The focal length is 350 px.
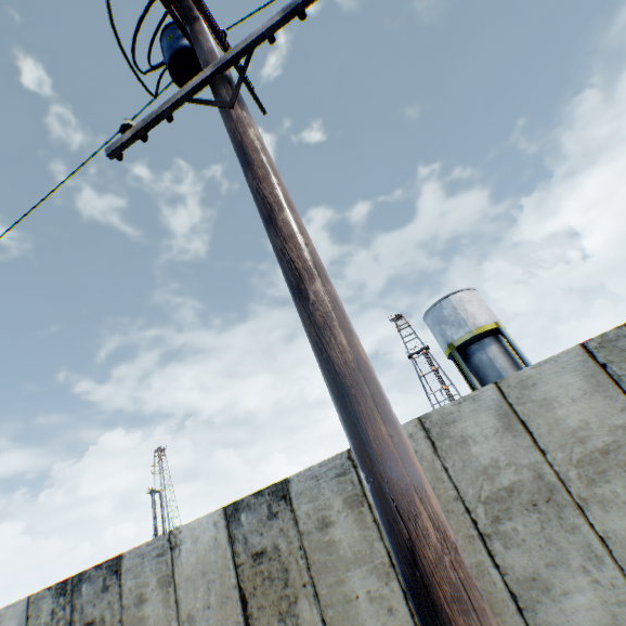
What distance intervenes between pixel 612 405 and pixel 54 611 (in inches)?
396

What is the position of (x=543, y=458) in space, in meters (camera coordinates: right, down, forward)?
(2.95, 1.86, 4.59)

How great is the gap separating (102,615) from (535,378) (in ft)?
27.2

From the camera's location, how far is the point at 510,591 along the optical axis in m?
4.27

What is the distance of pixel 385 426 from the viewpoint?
50.6 inches

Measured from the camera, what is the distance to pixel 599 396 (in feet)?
15.0

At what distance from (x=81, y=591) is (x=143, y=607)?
160 cm

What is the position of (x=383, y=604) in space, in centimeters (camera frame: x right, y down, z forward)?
(92, 383, 470)

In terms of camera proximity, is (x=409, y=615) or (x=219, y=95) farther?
(x=409, y=615)

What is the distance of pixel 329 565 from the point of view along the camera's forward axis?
5.11m

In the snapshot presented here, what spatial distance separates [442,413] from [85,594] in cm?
737

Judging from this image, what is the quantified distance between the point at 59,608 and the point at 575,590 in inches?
338

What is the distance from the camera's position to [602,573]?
13.2 ft

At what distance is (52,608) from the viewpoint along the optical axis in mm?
6714

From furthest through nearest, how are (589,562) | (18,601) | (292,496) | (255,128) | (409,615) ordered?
(18,601) > (292,496) > (409,615) > (589,562) > (255,128)

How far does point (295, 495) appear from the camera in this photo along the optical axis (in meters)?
5.66

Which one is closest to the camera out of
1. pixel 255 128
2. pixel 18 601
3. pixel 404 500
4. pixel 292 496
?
pixel 404 500

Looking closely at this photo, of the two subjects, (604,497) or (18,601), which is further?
(18,601)

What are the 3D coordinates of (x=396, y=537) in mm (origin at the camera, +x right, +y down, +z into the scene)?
(267, 718, 1141)

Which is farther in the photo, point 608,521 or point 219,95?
point 608,521

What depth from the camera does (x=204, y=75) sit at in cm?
272

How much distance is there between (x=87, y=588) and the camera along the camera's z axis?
6.56m

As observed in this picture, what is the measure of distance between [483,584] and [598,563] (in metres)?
1.27
